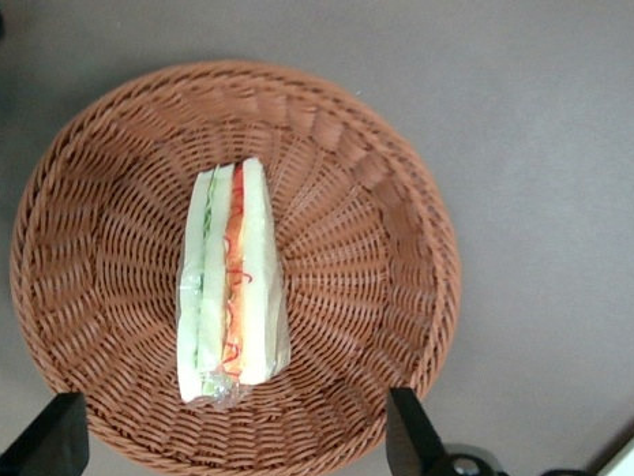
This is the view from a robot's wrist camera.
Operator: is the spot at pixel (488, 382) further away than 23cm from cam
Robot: yes
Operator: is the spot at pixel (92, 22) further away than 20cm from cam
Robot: yes
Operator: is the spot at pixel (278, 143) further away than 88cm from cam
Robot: no
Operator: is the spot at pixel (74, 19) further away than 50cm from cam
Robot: no
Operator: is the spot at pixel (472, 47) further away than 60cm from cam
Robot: no
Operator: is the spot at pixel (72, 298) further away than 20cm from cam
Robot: yes
